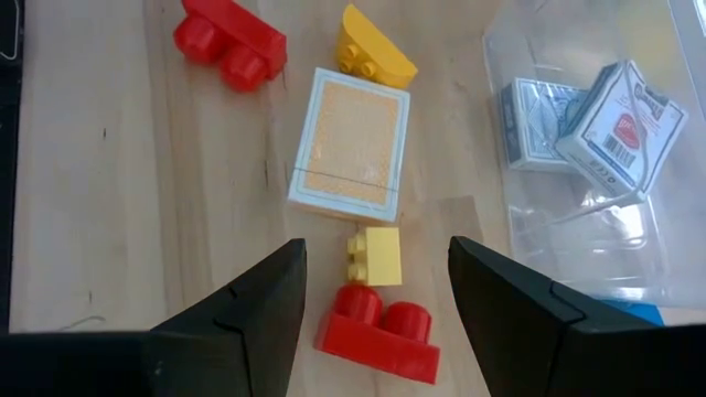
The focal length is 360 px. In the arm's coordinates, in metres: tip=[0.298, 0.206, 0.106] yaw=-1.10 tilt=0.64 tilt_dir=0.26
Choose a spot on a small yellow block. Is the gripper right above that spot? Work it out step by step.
Small yellow block: at (374, 257)
Going straight down, the gripper lands at: (339, 278)
Error right in the image ≈ 0.016 m
Error up in the image ≈ 0.009 m
Image right, in the arm's axes = (cos(yaw), sin(yaw)) = (cos(-1.10), sin(-1.10)) = (0.454, -0.891)
Image up, in the arm's axes = (-sin(yaw), cos(yaw)) = (0.891, 0.454)
Move = error right · image right + error up · image up = 0.016 · (0.454, -0.891) + 0.009 · (0.891, 0.454) = (0.015, -0.010) m
New position = tip + move = (0.298, 0.206) + (0.015, -0.010) = (0.313, 0.196) m
Distance to move = √(0.015² + (-0.010)²) = 0.018 m
Lined up (within 0.02 m)? 0.018 < 0.02, so yes
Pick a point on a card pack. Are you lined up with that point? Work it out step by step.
Card pack: at (350, 142)
Going straight down, the gripper lands at: (339, 278)
Error right in the image ≈ 0.003 m
Error up in the image ≈ 0.081 m
Image right, in the arm's axes = (cos(yaw), sin(yaw)) = (cos(-1.10), sin(-1.10)) = (0.454, -0.891)
Image up, in the arm's axes = (-sin(yaw), cos(yaw)) = (0.891, 0.454)
Move = error right · image right + error up · image up = 0.003 · (0.454, -0.891) + 0.081 · (0.891, 0.454) = (0.074, 0.034) m
New position = tip + move = (0.298, 0.206) + (0.074, 0.034) = (0.372, 0.240) m
Distance to move = √(0.074² + 0.034²) = 0.081 m
Lined up (within 0.02 m)? 0.081 ≥ 0.02, so no
